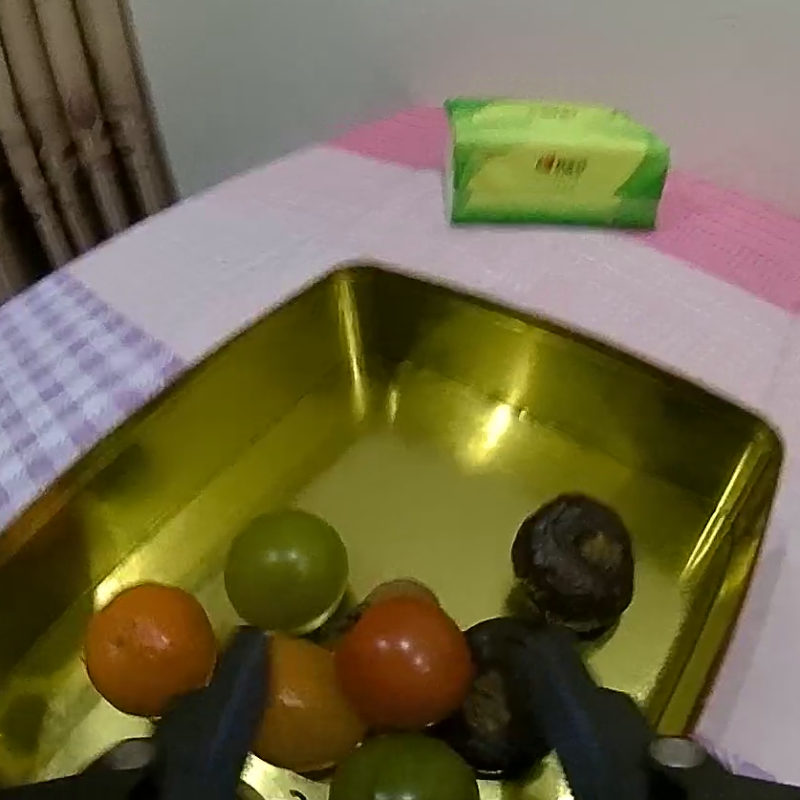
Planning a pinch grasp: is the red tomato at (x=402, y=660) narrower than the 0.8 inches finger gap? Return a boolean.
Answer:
false
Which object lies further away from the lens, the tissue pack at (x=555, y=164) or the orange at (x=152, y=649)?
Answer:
The tissue pack.
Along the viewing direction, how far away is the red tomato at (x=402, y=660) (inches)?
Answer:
It's about 4.8 inches away.
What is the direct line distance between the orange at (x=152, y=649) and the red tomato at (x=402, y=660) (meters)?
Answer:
I get 0.068 meters.
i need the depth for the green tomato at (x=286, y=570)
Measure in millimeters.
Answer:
The camera is 156 millimeters from the green tomato at (x=286, y=570).
